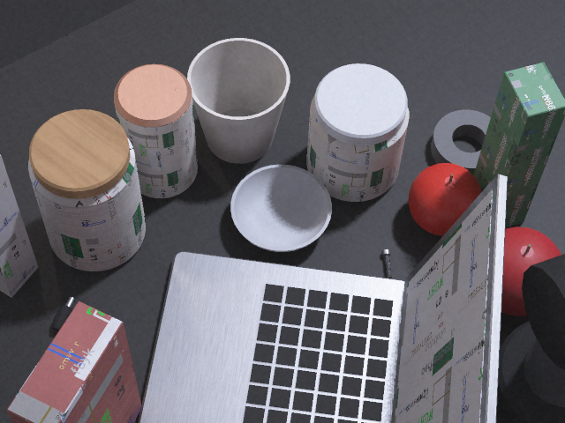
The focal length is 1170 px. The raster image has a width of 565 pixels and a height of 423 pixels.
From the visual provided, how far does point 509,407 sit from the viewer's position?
94.5 centimetres

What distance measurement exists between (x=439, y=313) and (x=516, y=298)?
9.6 cm

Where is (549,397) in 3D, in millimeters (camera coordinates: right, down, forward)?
(213, 149, 931)

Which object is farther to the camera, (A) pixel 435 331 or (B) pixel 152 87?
(B) pixel 152 87

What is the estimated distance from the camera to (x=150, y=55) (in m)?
1.159

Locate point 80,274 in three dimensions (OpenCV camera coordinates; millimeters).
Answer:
(-178, 56, 1030)

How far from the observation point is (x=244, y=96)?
3.639ft

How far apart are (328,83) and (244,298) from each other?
0.200m

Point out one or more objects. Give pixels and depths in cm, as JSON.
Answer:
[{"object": "plug", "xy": [63, 314], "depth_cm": 99.7}]

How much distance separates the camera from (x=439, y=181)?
1.018 m

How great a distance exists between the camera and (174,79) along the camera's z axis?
3.251 feet

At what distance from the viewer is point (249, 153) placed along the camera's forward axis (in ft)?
3.535

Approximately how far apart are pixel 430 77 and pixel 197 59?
246 millimetres

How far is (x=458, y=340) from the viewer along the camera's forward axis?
33.45 inches

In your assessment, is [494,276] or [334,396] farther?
[334,396]

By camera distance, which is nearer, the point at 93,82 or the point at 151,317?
the point at 151,317

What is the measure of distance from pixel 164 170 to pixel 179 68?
0.530 feet

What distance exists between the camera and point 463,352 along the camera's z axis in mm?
833
